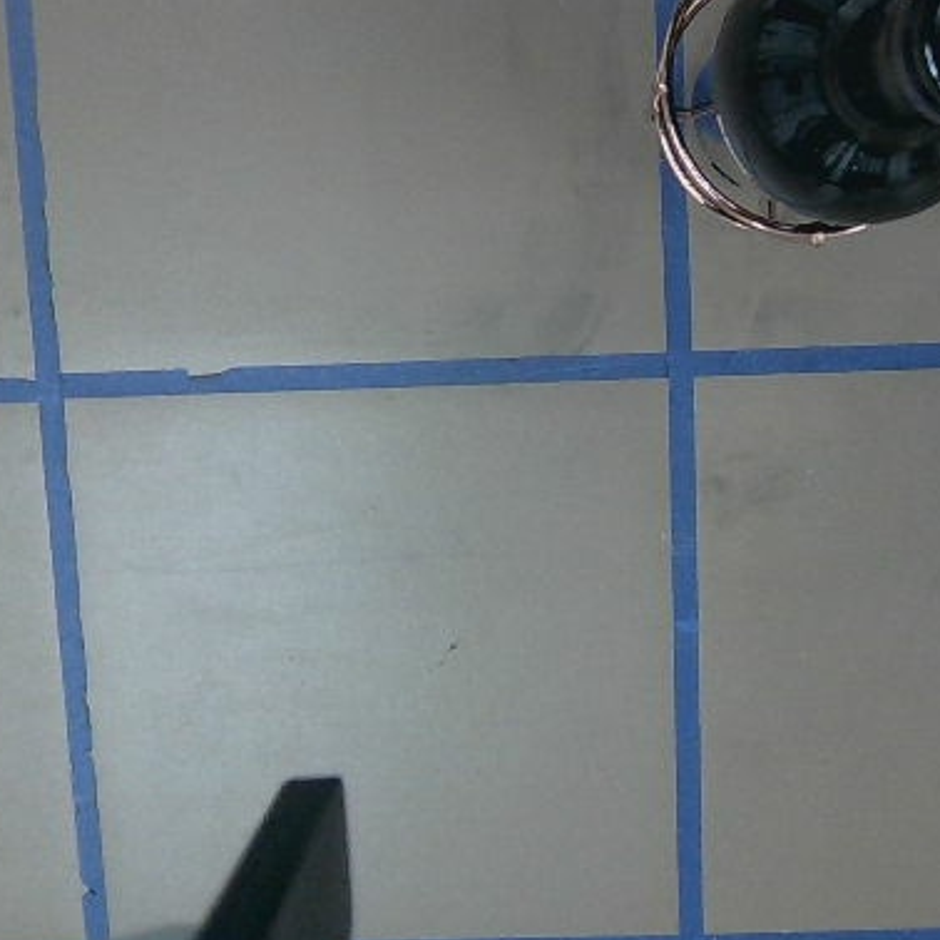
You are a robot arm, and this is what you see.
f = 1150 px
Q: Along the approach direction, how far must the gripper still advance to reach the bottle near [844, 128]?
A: 99 mm
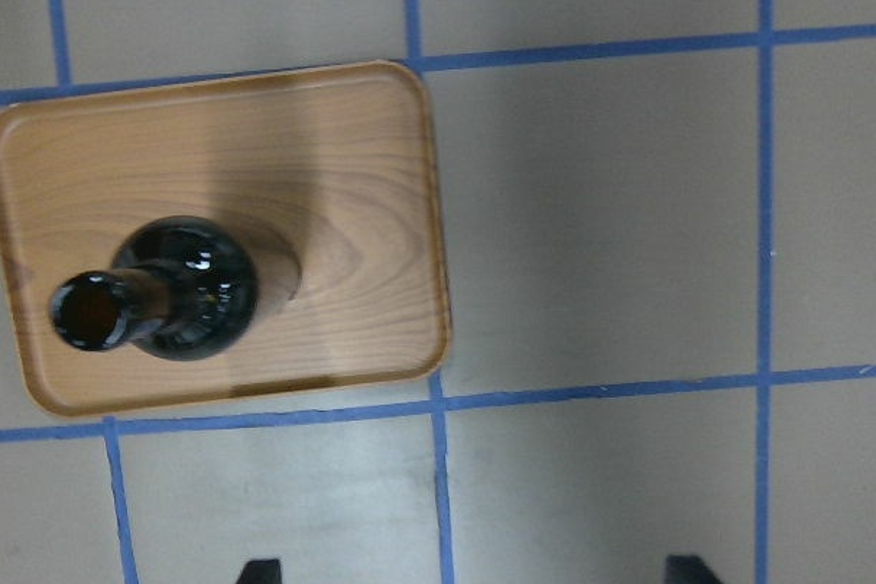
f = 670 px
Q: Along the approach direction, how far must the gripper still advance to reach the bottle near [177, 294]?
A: 126 mm
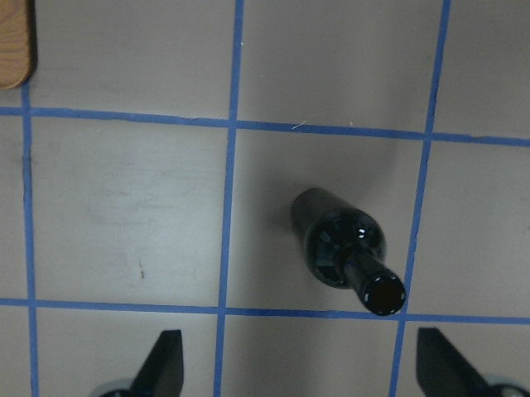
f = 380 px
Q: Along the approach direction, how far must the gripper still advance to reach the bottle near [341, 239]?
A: 154 mm
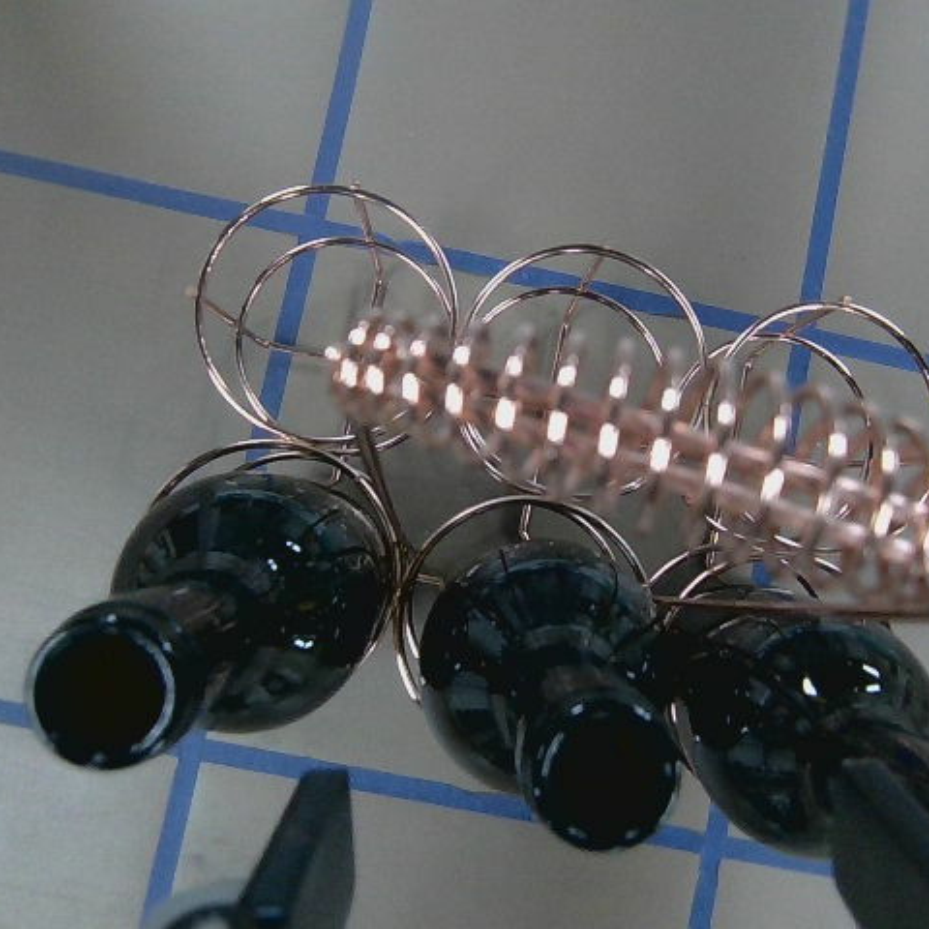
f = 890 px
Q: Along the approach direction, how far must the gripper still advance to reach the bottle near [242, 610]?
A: 31 mm
